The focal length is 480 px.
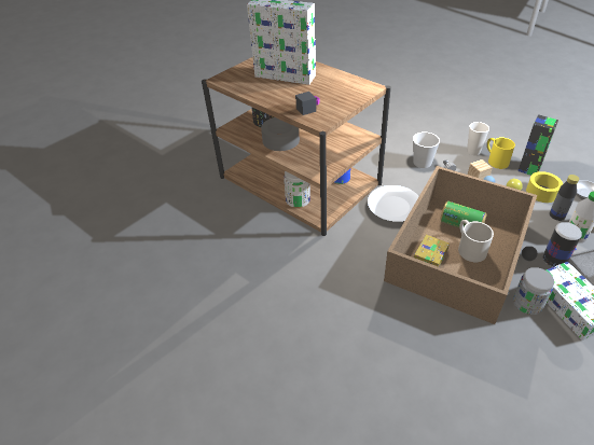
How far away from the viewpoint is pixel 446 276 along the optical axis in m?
1.153

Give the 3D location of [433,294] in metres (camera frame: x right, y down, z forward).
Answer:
(0.353, 0.186, 1.220)

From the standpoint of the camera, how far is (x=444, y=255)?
1.336 meters

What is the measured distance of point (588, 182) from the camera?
1.514 meters

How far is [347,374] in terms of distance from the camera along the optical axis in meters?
1.104

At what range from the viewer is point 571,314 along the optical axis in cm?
113.3

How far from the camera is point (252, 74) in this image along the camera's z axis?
1.414m

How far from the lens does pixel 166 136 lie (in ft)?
6.030

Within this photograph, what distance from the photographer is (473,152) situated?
166.4cm

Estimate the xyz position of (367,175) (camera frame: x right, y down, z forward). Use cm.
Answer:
(23.6, -15.9, 159.3)

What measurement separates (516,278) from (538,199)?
1.163 feet

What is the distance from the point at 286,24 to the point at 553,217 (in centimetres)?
97.6

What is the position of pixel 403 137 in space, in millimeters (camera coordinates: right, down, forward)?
(402, -321, 1773)

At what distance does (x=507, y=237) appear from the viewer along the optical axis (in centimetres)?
137.7

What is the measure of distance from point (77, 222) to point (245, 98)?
25.81 inches

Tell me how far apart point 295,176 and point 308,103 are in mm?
220
